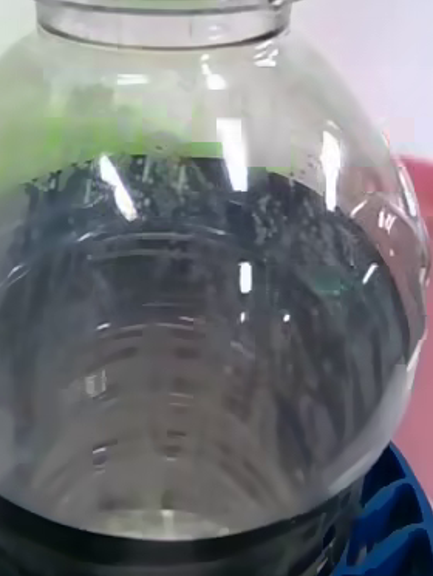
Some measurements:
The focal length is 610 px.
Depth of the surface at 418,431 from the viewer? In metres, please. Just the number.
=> 0.410
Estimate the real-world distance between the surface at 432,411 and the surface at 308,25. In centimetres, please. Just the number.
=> 29.9
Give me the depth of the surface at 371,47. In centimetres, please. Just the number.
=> 51.7
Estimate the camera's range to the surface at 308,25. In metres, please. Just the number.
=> 0.470
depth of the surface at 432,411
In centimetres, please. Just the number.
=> 40.3
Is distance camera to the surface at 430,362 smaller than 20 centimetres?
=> no
